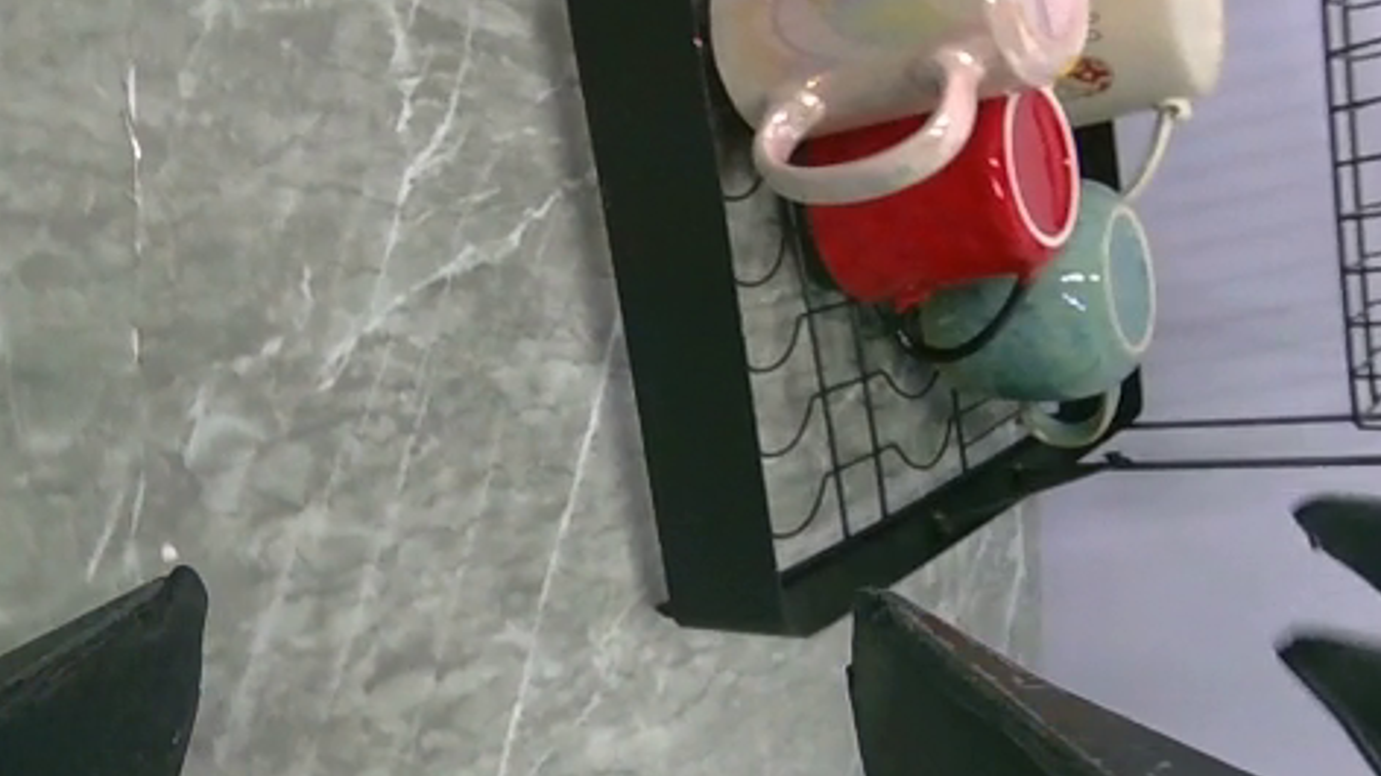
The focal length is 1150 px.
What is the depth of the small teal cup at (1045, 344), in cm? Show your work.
Physical span ~ 9.8 cm
Opposite edges: (979, 394), (1150, 266)
Apparent span = sqrt((1150 - 979)**2 + (394 - 266)**2) = 214 px
Distance from the camera = focal length * physical span / apparent span = 1150 * 9.8 / 214 = 52.7 cm
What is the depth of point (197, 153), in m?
0.315
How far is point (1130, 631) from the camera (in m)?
0.722
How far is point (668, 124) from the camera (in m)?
0.369
